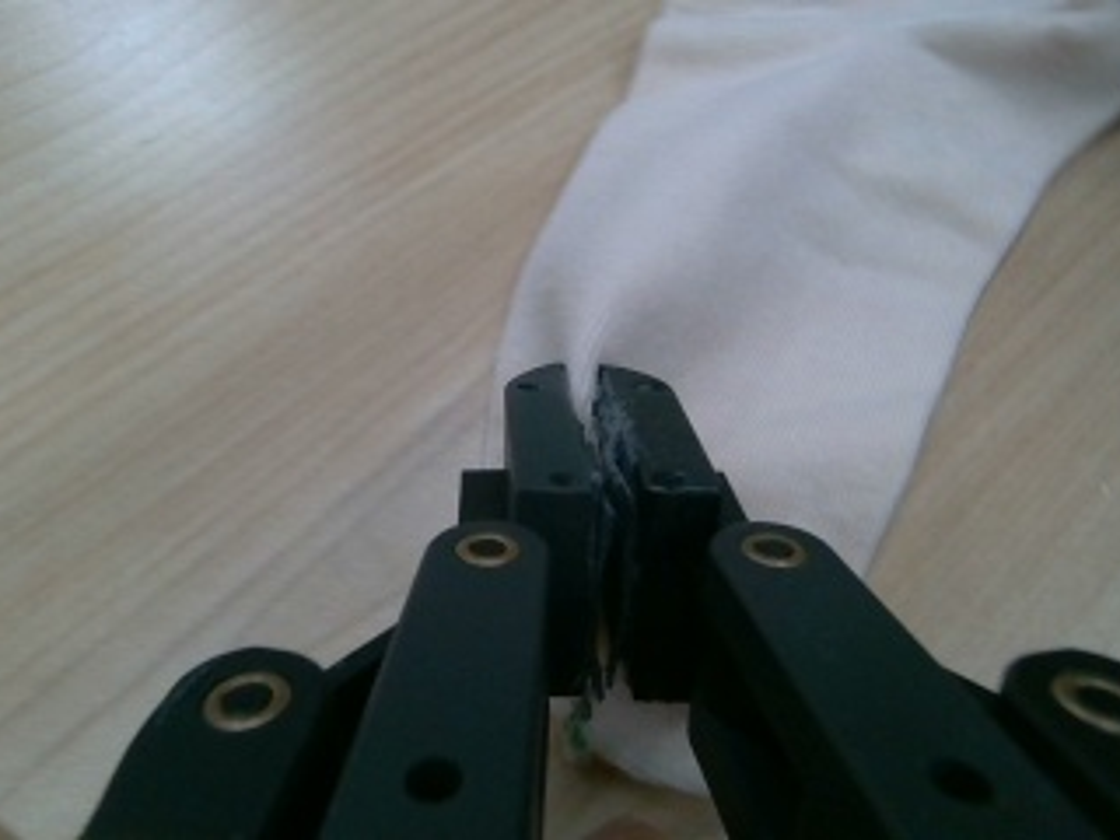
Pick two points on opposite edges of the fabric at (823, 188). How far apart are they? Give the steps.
Real size ≈ 7.6 cm
Edges: (632, 85), (986, 276)
Size in pixels = √((986 − 632)² + (276 − 85)²) = 402 px
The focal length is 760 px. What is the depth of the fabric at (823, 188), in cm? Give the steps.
Depth = focal length × real size ÷ size in pixels = 760 × 7.6 ÷ 402 = 14.4 cm
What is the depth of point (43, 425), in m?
0.12
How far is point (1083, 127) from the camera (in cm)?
15.2
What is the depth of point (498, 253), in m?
0.14
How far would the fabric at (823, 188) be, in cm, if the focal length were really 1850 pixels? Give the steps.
Depth = focal length × real size ÷ size in pixels = 1850 × 7.6 ÷ 402 = 35.0 cm
